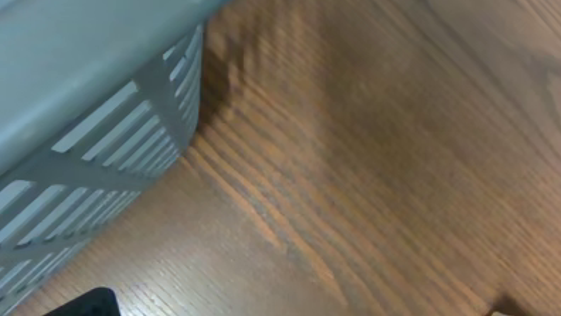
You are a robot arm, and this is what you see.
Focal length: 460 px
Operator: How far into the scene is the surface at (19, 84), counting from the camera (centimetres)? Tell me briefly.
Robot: 8.5 centimeters or so.
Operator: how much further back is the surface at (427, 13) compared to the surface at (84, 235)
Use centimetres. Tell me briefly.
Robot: Around 10.3 centimeters, I think.
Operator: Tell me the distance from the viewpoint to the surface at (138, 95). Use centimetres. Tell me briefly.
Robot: Roughly 14.0 centimeters.
